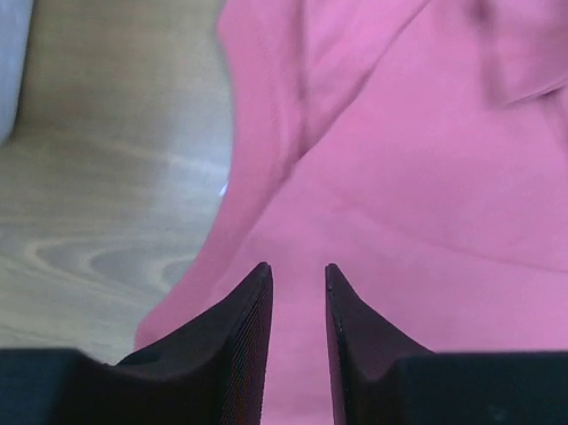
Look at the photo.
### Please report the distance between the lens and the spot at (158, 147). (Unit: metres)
0.218 m

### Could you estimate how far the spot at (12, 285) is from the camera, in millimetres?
229 mm

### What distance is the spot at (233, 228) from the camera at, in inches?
8.5 in

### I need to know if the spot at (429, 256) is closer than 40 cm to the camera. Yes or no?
Yes

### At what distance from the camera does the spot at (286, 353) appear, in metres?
0.215 m

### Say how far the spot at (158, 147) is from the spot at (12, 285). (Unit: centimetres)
10.1 cm

